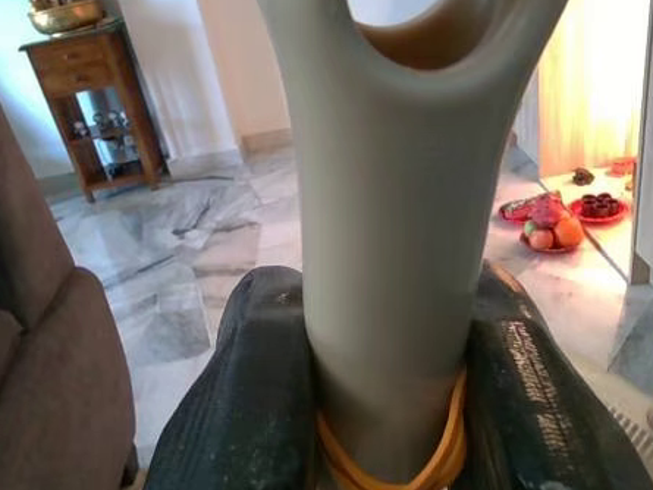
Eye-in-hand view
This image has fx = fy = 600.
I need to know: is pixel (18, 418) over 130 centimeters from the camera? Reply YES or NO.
NO
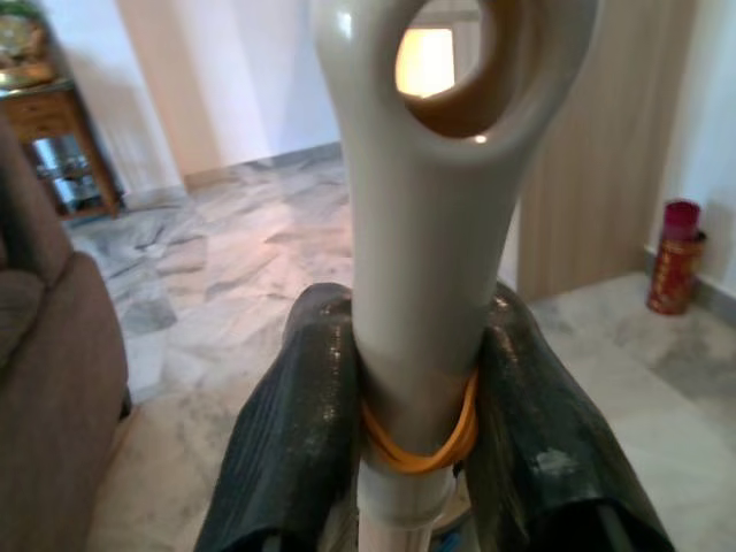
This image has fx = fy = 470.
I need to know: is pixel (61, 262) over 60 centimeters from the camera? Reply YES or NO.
YES
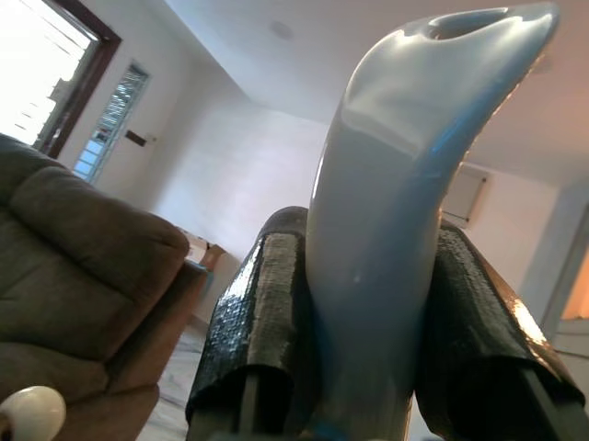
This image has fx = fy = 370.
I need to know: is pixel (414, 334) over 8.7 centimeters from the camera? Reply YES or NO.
NO
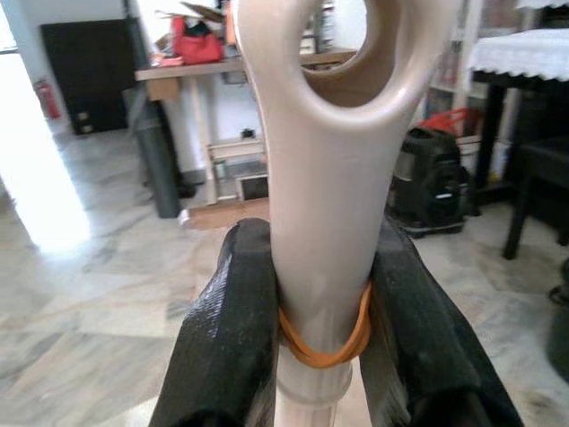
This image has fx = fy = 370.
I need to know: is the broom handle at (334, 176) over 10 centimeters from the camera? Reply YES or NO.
NO
